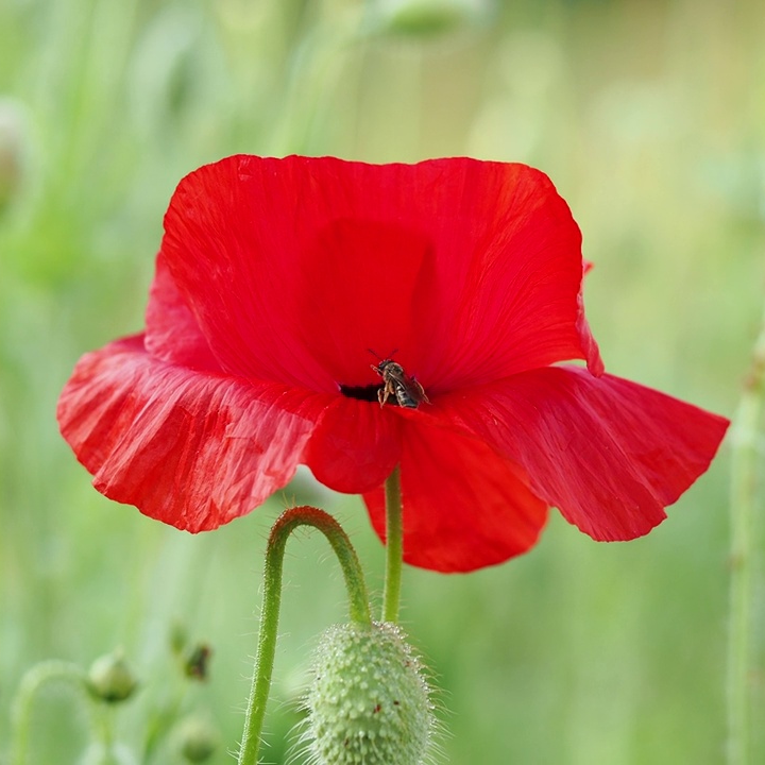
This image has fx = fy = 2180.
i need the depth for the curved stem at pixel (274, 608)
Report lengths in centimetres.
~25.4 centimetres.
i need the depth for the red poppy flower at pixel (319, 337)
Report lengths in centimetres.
~27.3 centimetres.
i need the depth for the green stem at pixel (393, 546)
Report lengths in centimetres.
~26.3 centimetres.
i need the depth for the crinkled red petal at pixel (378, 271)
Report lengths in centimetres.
~27.2 centimetres.
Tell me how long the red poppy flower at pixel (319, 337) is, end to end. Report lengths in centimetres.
~7.8 centimetres.
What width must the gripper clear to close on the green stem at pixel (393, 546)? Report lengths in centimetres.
~0.2 centimetres.
